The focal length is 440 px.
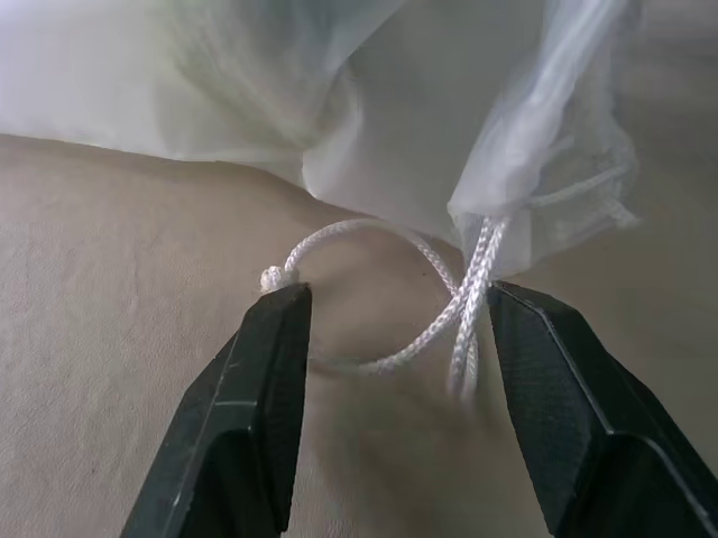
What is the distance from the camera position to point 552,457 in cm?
6.8

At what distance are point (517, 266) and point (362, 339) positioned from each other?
4.4 centimetres

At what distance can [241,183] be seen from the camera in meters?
0.119

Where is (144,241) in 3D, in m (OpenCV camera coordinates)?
(-0.055, -0.007, 0.112)

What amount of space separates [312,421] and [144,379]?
3.7 centimetres

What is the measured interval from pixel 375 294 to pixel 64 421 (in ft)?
0.233

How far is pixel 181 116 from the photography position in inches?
4.60

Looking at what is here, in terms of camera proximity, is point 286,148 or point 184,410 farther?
point 286,148

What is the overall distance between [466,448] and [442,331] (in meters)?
0.028

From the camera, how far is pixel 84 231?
112 millimetres

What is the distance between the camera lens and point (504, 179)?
9.5cm

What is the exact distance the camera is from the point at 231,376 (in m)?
0.066

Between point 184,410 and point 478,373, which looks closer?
point 184,410

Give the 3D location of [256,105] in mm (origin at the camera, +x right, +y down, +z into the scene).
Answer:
(-25, -40, 108)

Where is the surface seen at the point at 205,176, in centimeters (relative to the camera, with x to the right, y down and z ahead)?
(-4.2, -2.5, 12.0)

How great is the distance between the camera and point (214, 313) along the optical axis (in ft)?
0.337

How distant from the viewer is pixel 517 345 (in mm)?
87

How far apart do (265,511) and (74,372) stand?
5.4 cm

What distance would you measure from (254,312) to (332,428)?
2.9 centimetres

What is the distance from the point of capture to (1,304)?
9.9 centimetres
